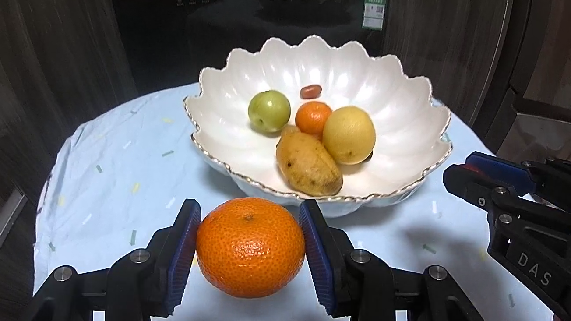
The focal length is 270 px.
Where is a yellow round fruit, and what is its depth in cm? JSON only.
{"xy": [348, 130], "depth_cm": 23.2}
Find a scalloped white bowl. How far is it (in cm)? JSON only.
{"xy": [411, 146], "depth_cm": 25.6}
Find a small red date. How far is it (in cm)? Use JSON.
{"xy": [312, 91], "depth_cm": 35.5}
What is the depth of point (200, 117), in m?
0.27
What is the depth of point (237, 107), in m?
0.33
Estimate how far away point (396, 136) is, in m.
0.28
